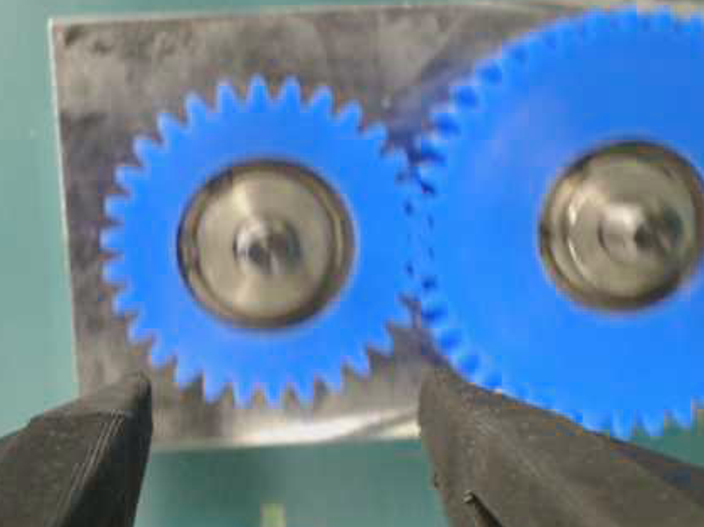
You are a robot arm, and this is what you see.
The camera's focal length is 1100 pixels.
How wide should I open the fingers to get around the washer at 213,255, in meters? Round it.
About 0.03 m
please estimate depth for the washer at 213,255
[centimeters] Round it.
About 21 cm
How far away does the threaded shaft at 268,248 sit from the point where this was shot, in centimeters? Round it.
About 20 cm
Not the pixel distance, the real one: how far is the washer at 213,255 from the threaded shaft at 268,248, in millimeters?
About 17 mm
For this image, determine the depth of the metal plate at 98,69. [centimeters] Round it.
About 25 cm
